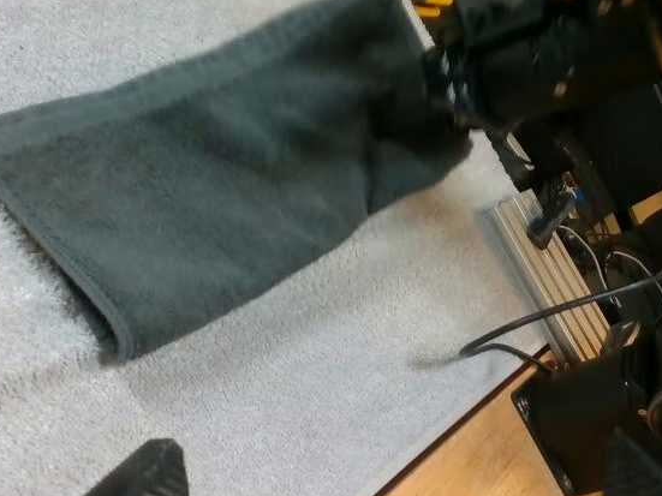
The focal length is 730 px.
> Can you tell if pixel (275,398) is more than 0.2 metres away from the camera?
Yes
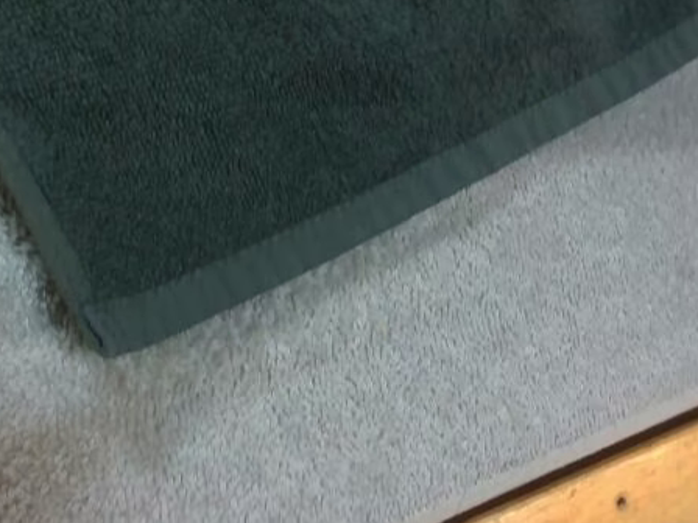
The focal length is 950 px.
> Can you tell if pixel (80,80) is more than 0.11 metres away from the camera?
Yes
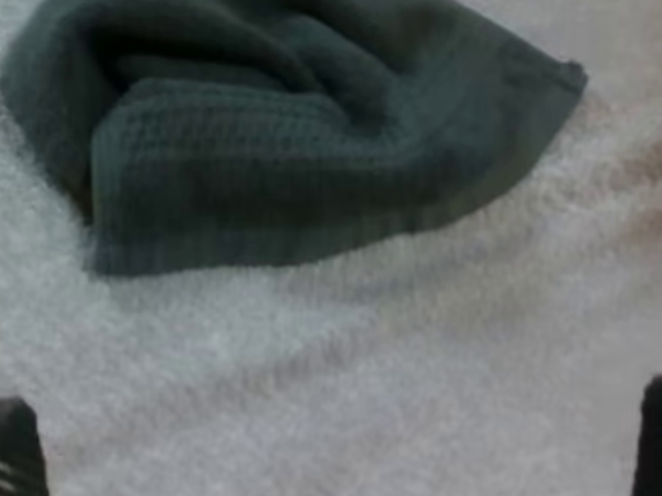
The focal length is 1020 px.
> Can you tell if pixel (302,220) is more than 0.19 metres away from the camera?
Yes
